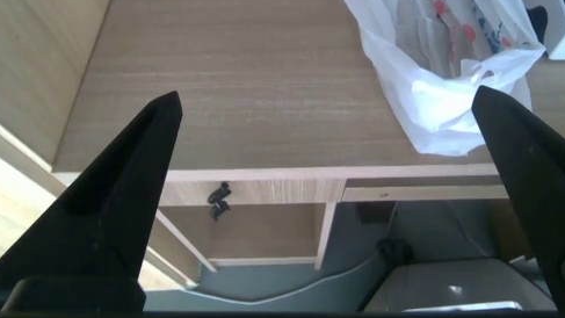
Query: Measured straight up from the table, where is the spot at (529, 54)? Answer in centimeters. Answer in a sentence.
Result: Its height is 10.0 centimetres.
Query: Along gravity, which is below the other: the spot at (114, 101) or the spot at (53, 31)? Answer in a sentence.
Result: The spot at (114, 101) is lower.
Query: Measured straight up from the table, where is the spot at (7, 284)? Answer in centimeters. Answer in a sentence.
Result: It's 29.4 centimetres up.
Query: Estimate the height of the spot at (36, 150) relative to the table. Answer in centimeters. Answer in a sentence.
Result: Its height is 2.8 centimetres.
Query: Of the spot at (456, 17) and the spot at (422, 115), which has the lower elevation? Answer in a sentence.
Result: It's the spot at (456, 17).
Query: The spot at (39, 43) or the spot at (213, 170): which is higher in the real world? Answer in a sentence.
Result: It's the spot at (39, 43).
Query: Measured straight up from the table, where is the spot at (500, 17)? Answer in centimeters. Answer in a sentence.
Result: It's 7.5 centimetres up.
